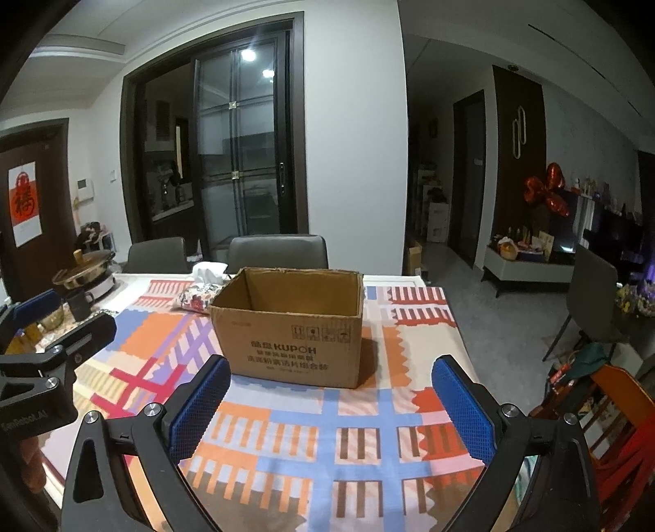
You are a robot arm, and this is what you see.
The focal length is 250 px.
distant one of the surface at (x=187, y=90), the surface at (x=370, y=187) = surface at (x=187, y=90)
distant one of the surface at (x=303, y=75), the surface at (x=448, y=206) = surface at (x=448, y=206)
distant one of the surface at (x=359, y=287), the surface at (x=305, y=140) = surface at (x=305, y=140)
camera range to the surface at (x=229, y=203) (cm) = 162
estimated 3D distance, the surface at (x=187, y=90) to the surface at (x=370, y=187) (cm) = 310
